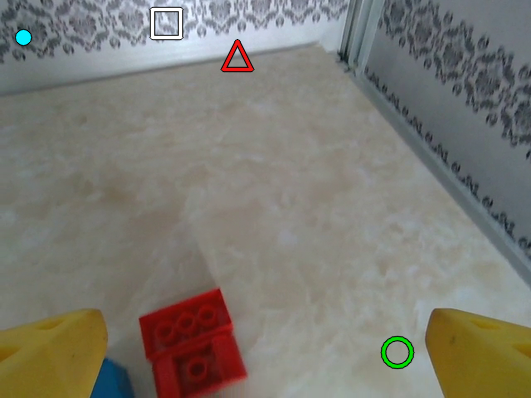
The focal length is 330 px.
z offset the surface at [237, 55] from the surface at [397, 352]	10 inches
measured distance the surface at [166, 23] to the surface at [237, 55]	5 inches
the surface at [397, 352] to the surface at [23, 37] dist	21 inches
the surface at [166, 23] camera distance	18 inches
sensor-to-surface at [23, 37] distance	16 inches
